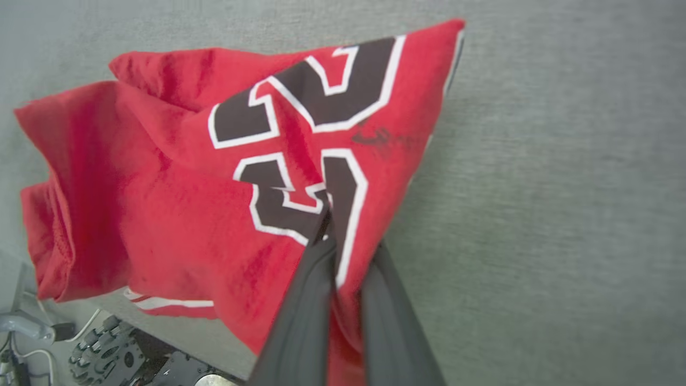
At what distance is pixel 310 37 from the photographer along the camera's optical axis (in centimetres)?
16.4

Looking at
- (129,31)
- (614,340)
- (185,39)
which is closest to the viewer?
(614,340)

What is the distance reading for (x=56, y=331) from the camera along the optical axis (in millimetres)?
679

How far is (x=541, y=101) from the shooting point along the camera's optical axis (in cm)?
12.4

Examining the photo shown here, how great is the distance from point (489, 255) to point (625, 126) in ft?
0.278

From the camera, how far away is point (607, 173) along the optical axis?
11.3 centimetres

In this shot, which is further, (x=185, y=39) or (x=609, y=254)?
(x=185, y=39)

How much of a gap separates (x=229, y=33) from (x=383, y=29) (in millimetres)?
112

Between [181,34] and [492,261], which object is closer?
[492,261]

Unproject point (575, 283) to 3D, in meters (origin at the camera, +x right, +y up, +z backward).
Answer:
(0.105, -0.042, -0.114)

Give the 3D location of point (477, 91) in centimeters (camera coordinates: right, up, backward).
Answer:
(6.9, 5.0, -13.2)

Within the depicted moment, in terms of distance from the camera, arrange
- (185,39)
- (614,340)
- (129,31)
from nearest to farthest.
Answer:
1. (614,340)
2. (185,39)
3. (129,31)

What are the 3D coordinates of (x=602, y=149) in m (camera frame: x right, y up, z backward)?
(0.118, 0.018, -0.115)

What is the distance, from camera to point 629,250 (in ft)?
0.356

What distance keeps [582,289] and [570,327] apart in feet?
0.060

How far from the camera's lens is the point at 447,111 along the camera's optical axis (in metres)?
0.135

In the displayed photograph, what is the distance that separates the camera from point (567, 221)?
116 millimetres

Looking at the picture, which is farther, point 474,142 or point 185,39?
point 185,39

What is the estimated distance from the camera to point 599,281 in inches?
4.37

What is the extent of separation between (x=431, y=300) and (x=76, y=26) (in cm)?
42.1

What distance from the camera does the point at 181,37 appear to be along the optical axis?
0.659 ft

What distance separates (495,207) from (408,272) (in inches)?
2.09
